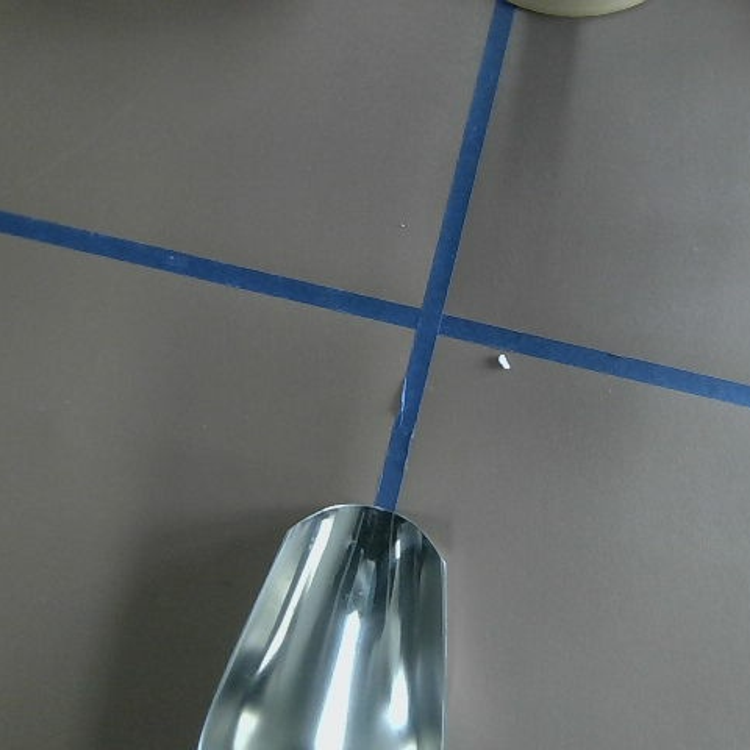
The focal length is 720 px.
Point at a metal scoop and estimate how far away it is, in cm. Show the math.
Location: (317, 678)
Edge pixels: (244, 627), (444, 627)
Span in pixels = 444 - 244 = 200 px
Actual span ≈ 8.6 cm
Depth = focal length * actual span / span in pixels = 720 * 8.6 / 200 = 31.0 cm
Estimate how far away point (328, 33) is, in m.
0.343
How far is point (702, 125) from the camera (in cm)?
34.6
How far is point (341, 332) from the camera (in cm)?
33.6
